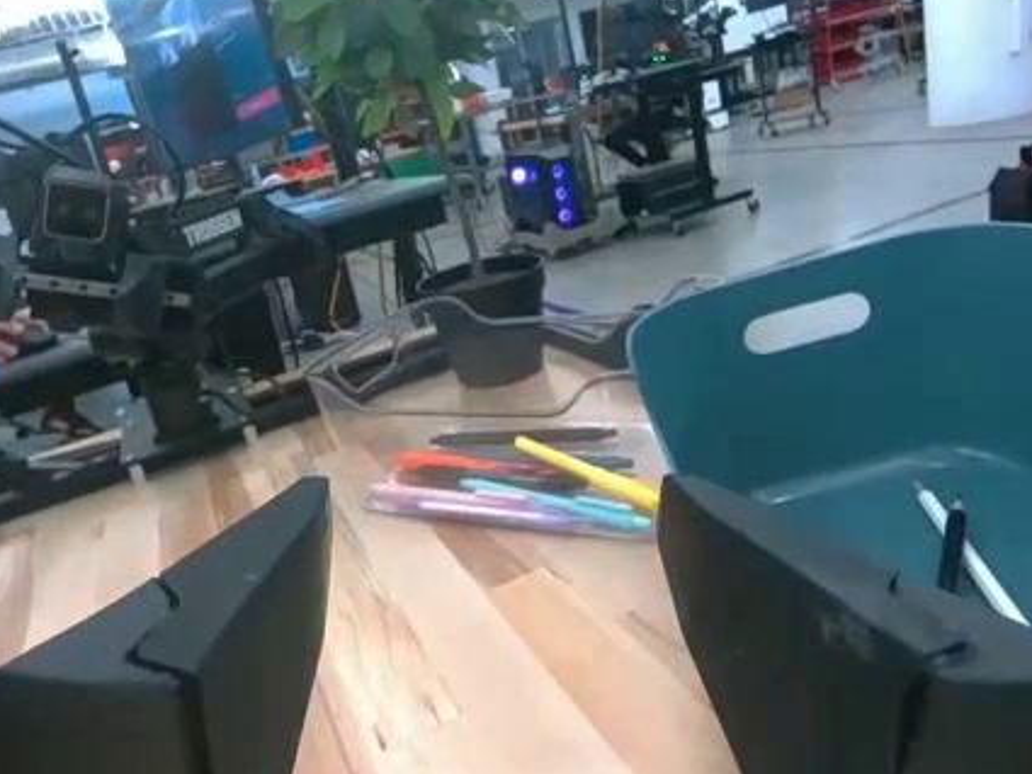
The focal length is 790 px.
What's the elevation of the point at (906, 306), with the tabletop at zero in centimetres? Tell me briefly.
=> It's 11.7 cm up.
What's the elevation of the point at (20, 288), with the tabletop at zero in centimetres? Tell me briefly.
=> Its height is 20.2 cm.
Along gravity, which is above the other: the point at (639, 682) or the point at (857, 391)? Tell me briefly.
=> The point at (857, 391) is higher.
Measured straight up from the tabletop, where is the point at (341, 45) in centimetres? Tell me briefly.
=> Its height is 30.9 cm.
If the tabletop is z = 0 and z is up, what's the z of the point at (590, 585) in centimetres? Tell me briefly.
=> It's 0.0 cm up.
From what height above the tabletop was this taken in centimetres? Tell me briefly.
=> The camera is at 25.6 cm.
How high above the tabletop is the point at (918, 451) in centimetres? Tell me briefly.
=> Its height is 4.7 cm.
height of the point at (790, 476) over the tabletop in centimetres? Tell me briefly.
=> It's 4.4 cm up.
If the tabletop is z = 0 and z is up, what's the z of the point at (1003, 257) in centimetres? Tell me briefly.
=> It's 13.7 cm up.
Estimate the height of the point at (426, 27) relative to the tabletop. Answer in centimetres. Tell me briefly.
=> It's 30.7 cm up.
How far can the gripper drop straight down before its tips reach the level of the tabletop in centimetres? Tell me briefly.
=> The drop is 20.3 cm.
